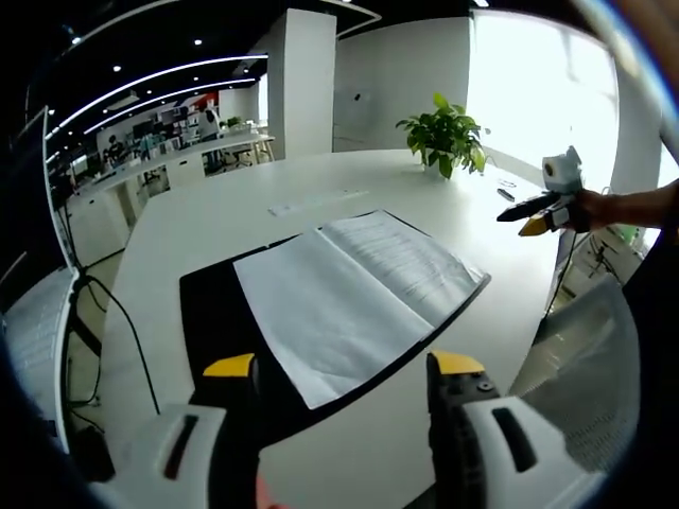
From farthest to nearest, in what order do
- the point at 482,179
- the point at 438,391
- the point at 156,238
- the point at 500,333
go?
the point at 482,179, the point at 156,238, the point at 500,333, the point at 438,391

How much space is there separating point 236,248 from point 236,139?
257.8cm

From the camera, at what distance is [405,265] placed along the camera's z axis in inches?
14.39

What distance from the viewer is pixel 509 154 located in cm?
167.7

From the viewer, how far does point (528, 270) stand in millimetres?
374

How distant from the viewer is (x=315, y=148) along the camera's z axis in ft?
9.412

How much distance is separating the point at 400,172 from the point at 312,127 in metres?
2.307

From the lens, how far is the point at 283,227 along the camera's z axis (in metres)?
0.481

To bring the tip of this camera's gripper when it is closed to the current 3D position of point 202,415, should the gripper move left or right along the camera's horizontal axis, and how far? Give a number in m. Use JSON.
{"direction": "left", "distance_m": 0.048}

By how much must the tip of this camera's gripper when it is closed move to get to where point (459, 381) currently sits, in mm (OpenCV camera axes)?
(45, -6, -43)

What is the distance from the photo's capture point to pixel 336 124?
3.320 meters

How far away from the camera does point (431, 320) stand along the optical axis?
275 mm

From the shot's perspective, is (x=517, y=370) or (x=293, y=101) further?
(x=293, y=101)

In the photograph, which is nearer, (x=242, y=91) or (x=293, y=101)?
(x=293, y=101)

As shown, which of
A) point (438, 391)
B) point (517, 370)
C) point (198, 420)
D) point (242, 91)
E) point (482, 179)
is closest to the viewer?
point (198, 420)

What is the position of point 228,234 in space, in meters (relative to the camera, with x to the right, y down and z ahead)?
(-0.254, -0.043, 0.453)

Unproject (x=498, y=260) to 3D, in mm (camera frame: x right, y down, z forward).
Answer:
(339, 13, 403)

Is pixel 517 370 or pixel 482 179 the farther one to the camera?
pixel 482 179

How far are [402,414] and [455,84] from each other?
2.921 metres

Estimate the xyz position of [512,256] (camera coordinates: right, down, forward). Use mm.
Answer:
(403, 4, 418)

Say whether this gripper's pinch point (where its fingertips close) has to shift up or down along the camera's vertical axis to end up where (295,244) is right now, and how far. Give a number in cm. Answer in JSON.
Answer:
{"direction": "up", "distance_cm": 7.7}

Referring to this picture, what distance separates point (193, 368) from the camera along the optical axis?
0.205 metres

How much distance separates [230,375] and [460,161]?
104.9 centimetres

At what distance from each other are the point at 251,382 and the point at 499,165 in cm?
255.9

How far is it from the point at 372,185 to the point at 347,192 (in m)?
0.121

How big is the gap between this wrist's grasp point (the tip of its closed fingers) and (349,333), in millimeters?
155

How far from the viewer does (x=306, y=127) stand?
2.590 meters
